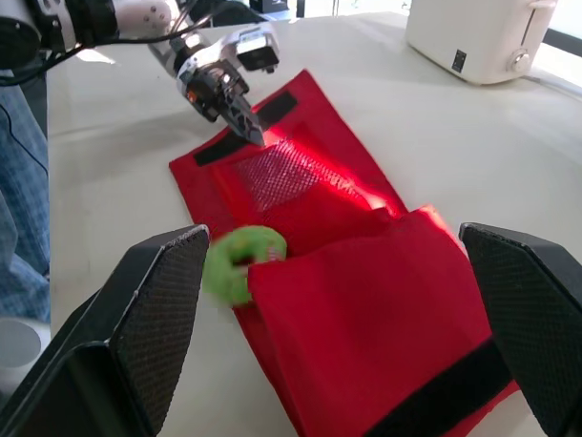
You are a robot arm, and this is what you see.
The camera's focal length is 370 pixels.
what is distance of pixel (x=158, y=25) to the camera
38.7 cm
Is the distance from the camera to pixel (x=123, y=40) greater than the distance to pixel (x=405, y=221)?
yes
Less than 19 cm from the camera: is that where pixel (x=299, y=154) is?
no
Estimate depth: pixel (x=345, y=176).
35.1 cm
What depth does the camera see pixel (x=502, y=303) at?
8.1 cm
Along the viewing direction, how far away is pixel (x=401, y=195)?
35.9 cm
